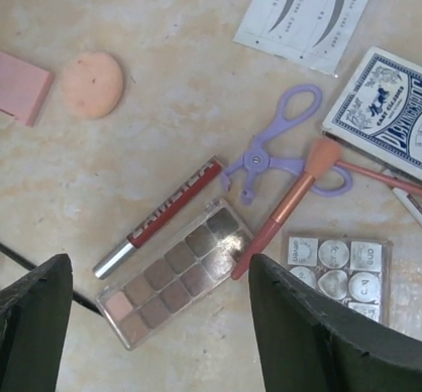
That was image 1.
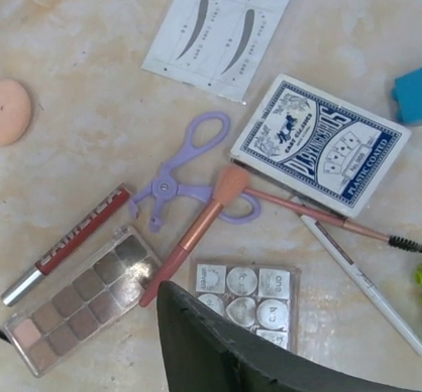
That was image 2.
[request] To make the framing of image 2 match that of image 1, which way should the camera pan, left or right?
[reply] Left
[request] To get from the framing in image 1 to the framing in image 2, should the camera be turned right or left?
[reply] Right
